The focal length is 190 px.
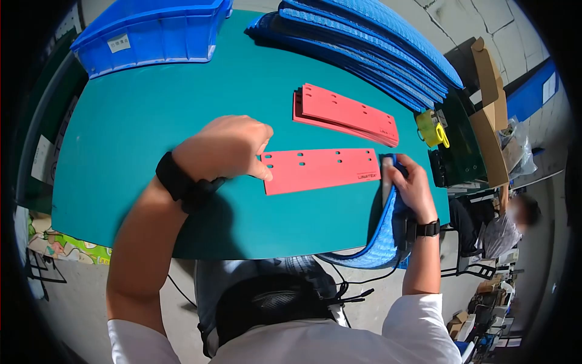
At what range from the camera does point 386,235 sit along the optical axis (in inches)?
11.37

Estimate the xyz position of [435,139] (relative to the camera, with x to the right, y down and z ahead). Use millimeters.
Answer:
(390, -123, 401)

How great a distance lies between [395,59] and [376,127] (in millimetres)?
189

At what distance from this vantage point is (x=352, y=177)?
30.9cm

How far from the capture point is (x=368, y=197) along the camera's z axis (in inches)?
12.49

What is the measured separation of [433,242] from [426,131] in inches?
12.97

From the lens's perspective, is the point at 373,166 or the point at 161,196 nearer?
the point at 161,196

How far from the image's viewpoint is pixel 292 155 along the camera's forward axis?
28.2 centimetres

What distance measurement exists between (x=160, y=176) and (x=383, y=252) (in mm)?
354

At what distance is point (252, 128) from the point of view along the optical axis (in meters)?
0.191

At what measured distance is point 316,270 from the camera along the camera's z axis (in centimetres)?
44.0

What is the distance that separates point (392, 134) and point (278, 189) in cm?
26.4

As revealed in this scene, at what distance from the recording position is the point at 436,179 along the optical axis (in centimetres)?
42.6

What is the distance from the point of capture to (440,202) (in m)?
0.421

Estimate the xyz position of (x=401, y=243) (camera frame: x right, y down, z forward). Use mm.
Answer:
(194, 109, 291)

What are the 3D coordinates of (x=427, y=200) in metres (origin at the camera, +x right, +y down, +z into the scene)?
(0.226, 0.028, 0.262)

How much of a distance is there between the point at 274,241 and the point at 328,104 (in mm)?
236

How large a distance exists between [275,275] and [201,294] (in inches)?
7.31

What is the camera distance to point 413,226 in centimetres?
26.7
